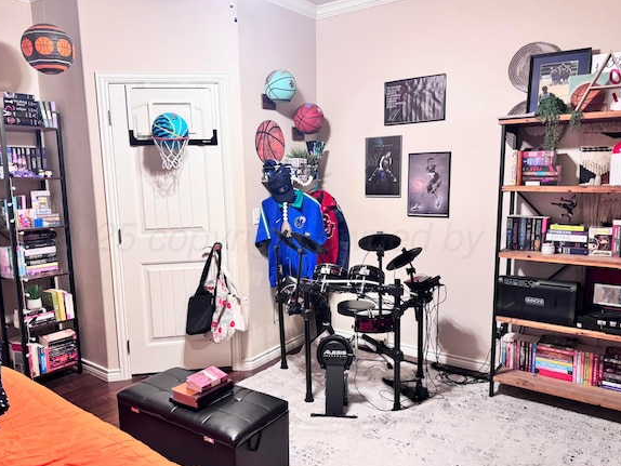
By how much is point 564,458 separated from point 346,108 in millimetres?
2921

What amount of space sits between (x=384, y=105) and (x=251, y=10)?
1250 millimetres

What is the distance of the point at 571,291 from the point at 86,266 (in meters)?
3.29

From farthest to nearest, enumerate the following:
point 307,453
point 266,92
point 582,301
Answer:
point 266,92, point 582,301, point 307,453

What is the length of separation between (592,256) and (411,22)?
2.12m

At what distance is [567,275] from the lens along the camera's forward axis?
126 inches

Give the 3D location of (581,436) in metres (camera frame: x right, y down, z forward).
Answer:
(1.52, 1.14, 2.69)

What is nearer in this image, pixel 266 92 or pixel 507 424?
pixel 507 424

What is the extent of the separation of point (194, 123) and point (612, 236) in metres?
2.79

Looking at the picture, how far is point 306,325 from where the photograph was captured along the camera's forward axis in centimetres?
310

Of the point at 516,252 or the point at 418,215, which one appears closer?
the point at 516,252

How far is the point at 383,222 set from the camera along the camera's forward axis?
13.0 feet

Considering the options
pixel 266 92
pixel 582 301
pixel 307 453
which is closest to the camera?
pixel 307 453

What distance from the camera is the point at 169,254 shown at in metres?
3.49

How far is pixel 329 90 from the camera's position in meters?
4.15

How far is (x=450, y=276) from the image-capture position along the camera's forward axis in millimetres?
3679

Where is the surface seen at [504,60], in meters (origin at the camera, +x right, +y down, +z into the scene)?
(1.33, -1.18, 3.30)

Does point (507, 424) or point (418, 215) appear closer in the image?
point (507, 424)

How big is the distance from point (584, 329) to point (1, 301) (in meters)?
3.91

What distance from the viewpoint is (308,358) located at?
3.08m

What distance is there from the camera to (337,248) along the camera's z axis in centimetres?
406

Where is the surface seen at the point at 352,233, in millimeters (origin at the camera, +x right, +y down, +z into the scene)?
(363, 1, 4165)

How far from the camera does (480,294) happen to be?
11.6 ft
